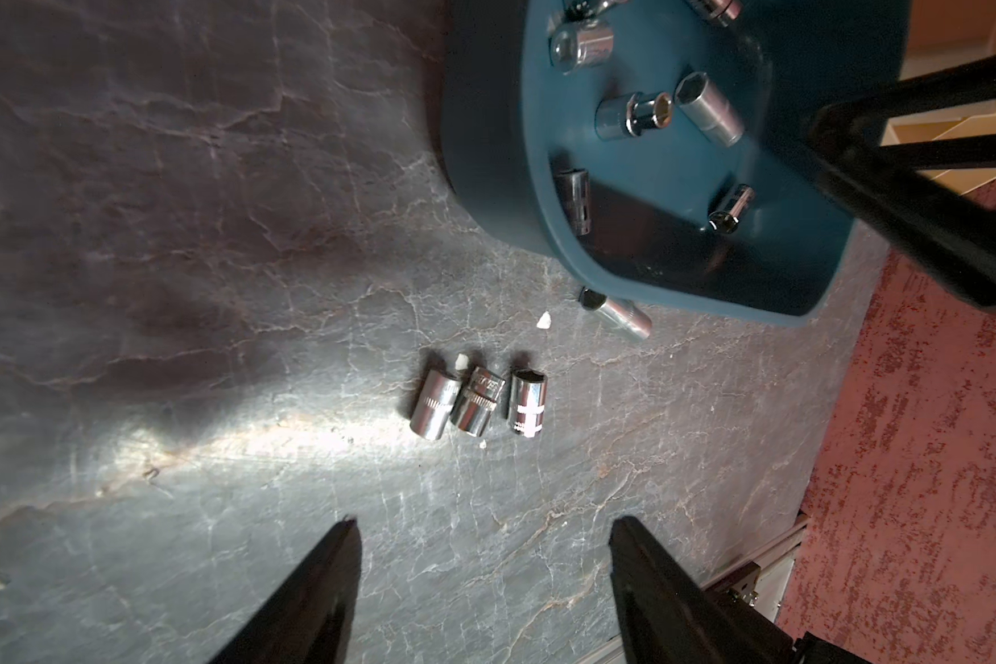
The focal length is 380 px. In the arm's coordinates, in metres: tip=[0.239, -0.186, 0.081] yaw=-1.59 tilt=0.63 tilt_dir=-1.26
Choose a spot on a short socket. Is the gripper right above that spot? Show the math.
Short socket: pixel (442, 385)
Spot straight below the gripper: (383, 414)
Error right in the picture ≈ 0.020 m
Error up in the picture ≈ 0.010 m
Picture right, in the arm's axes = (cos(yaw), sin(yaw)) = (cos(-1.59), sin(-1.59)) = (-0.019, -1.000)
Picture up, in the arm's axes = (-sin(yaw), cos(yaw)) = (1.000, -0.019)
Move = error right × picture right + error up × picture up = 0.020 × (-0.019, -1.000) + 0.010 × (1.000, -0.019) = (0.010, -0.020) m
New position = tip + move = (0.239, -0.186) + (0.010, -0.020) = (0.249, -0.206) m
Length of the move = √(0.010² + (-0.020)²) = 0.022 m
Lined up (within 0.02 m)? 0.022 ≥ 0.02, so no
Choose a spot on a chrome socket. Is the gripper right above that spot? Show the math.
Chrome socket: pixel (628, 115)
Spot straight below the gripper: (383, 414)
Error right in the picture ≈ 0.106 m
Error up in the picture ≈ 0.108 m
Picture right, in the arm's axes = (cos(yaw), sin(yaw)) = (cos(-1.59), sin(-1.59)) = (-0.019, -1.000)
Picture up, in the arm's axes = (-sin(yaw), cos(yaw)) = (1.000, -0.019)
Move = error right × picture right + error up × picture up = 0.106 × (-0.019, -1.000) + 0.108 × (1.000, -0.019) = (0.106, -0.108) m
New position = tip + move = (0.239, -0.186) + (0.106, -0.108) = (0.345, -0.294) m
Length of the move = √(0.106² + (-0.108)²) = 0.151 m
Lined up (within 0.02 m)? 0.151 ≥ 0.02, so no
